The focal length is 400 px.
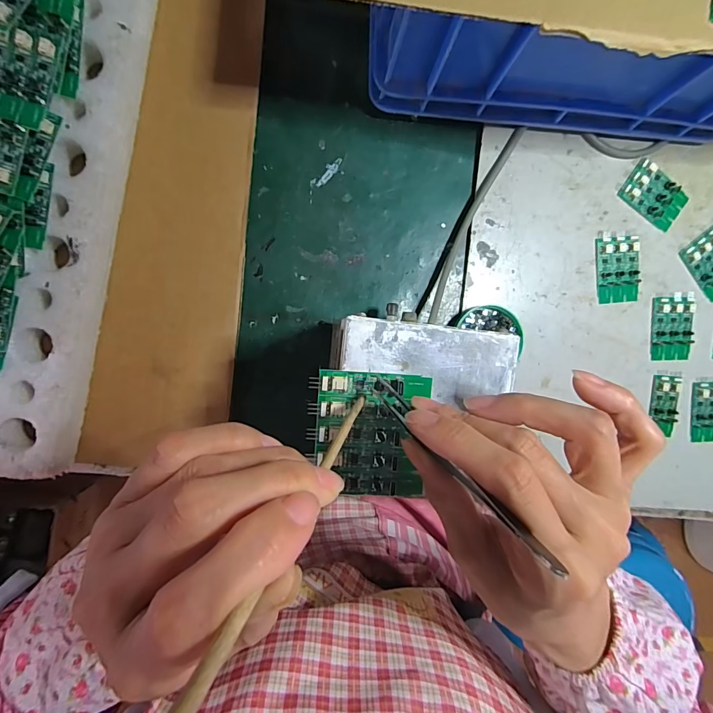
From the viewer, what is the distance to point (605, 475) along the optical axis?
156 mm

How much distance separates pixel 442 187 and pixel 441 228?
37 mm

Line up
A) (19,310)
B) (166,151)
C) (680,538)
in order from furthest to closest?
(680,538), (166,151), (19,310)

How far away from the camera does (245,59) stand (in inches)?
12.84

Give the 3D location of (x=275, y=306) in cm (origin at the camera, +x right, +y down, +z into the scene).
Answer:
(-7.3, -4.5, 35.8)

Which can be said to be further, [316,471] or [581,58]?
[581,58]

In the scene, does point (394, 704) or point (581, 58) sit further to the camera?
point (581, 58)

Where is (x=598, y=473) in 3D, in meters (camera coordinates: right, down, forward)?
(0.095, 0.046, 0.157)

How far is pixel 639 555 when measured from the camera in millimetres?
827

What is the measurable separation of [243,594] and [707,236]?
502 mm

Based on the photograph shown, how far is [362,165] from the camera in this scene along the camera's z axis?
0.357 meters

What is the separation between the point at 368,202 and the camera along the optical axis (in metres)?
0.361

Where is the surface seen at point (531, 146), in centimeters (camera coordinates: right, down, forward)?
(16.2, -19.5, 36.9)

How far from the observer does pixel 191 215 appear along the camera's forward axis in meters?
0.335

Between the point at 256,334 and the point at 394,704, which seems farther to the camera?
the point at 256,334

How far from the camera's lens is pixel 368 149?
35.5cm

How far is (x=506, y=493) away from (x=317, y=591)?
224 mm

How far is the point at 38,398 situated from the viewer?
0.301 meters

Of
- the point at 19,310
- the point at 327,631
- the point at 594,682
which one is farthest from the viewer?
the point at 19,310

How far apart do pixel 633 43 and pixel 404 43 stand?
0.145m

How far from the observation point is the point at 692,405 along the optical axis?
15.91 inches

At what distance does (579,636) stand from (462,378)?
13.4 cm

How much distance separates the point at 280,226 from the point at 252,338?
0.339 ft
